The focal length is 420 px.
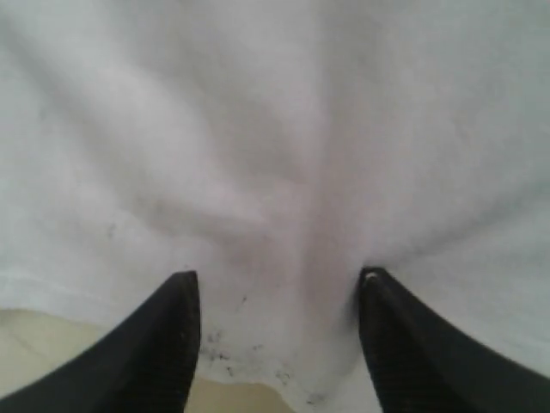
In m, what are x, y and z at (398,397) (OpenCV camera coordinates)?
(0.026, 0.044, 0.090)

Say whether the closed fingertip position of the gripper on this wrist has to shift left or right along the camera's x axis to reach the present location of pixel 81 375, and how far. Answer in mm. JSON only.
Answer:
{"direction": "left", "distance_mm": 33}

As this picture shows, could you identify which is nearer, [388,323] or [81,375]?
[81,375]

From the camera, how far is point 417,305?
0.304 feet

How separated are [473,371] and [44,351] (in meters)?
0.176

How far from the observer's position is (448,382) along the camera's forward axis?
0.065 m

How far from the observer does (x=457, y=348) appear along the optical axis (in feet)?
0.249

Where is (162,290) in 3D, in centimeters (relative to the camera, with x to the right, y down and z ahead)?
(-2.7, 2.5, 10.3)

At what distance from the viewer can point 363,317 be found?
113 millimetres

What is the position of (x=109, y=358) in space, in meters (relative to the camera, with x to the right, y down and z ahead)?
(-0.029, 0.030, 0.075)

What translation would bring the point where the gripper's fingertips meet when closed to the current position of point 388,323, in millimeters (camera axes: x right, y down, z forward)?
(24, -2, -26)

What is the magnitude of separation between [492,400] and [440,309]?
7.2cm

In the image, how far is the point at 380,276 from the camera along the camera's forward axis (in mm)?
106

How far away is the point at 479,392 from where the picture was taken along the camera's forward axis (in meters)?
0.061

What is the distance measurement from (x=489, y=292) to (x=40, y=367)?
187 millimetres

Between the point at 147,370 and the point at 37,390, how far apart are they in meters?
0.018

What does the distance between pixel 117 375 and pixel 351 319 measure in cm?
8.3

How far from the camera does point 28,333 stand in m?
0.173

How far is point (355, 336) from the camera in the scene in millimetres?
138

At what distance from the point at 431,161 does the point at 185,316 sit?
2.74 inches

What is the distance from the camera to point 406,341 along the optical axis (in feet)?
0.273
